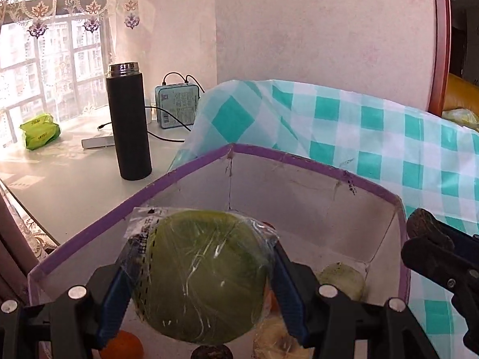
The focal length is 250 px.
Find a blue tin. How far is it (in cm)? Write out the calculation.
Position in the image: (174, 109)
Edges: (175, 84), (179, 126)
Size in pixels = sqrt((179 - 175)**2 + (126 - 84)**2) = 42 px
Physical size ~ 12.3 cm
Distance = focal length * physical size / size in pixels = 250 * 12.3 / 42 = 73.2 cm
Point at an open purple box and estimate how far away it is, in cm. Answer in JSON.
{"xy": [308, 164], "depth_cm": 29.9}
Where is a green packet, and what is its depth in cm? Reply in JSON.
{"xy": [40, 129], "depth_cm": 64.7}
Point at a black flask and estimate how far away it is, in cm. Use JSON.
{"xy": [127, 121], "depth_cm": 41.0}
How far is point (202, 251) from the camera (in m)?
0.098
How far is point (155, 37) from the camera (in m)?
0.861
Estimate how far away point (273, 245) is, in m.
0.108
